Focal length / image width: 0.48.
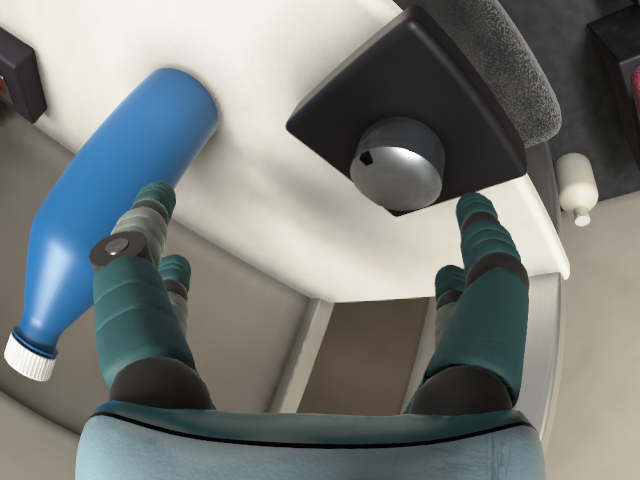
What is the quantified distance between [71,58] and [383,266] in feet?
1.310

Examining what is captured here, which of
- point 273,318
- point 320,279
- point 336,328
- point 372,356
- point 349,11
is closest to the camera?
point 349,11

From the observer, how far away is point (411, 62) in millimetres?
105

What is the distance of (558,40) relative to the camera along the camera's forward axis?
1.942 feet

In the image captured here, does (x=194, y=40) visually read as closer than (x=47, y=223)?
No

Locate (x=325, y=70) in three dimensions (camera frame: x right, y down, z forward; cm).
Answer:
(0.3, -9.4, 15.2)

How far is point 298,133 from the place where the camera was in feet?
0.542

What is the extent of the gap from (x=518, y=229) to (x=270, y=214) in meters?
0.243

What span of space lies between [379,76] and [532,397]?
0.872ft

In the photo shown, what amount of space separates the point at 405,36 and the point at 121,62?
219mm

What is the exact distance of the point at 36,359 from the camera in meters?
0.110

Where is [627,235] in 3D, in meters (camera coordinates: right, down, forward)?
(1.311, -0.019, 0.831)

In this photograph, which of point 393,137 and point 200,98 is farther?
point 200,98

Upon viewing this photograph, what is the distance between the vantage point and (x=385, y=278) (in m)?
0.374

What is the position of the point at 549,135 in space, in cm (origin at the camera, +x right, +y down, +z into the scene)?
(25.4, -11.6, 25.8)

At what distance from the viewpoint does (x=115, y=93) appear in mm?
216

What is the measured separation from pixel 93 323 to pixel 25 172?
0.263 meters

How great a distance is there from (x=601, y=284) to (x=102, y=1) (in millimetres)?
1543

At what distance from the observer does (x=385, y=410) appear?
1.312 metres

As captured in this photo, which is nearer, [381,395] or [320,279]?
[320,279]

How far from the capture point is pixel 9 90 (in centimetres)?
19.2

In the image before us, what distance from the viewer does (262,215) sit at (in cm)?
33.5

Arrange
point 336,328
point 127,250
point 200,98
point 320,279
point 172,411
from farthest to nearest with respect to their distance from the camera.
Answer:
1. point 336,328
2. point 320,279
3. point 200,98
4. point 127,250
5. point 172,411
